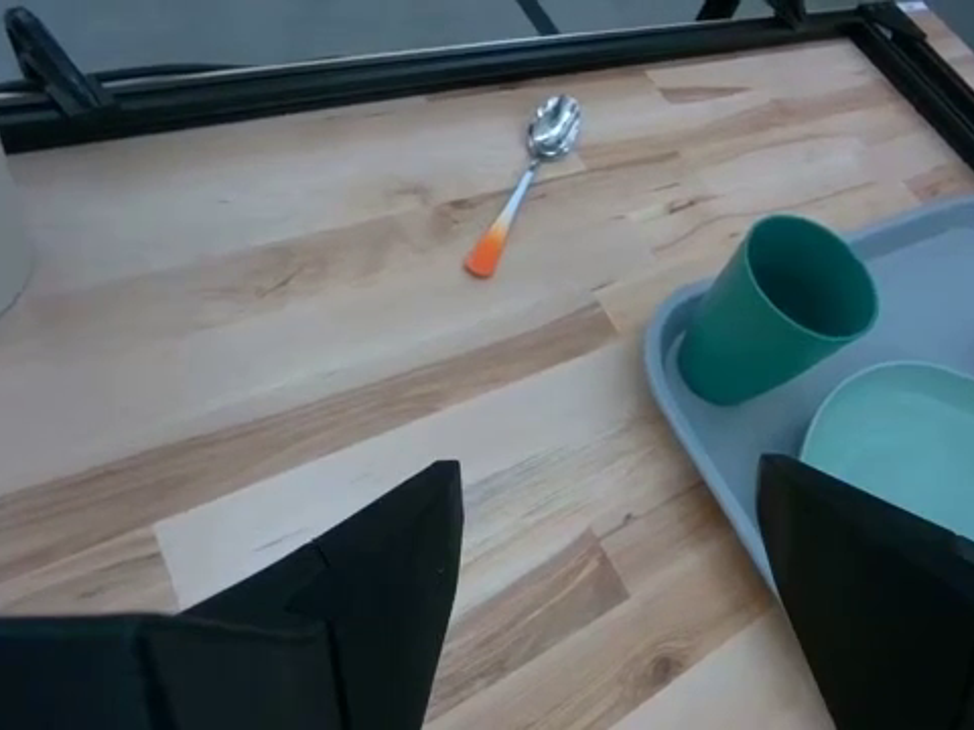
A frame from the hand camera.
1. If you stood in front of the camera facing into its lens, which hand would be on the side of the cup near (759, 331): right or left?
left
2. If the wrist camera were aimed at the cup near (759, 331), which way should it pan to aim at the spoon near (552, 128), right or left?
left
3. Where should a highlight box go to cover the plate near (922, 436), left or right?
right
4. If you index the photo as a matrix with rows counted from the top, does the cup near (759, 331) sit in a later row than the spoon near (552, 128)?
yes
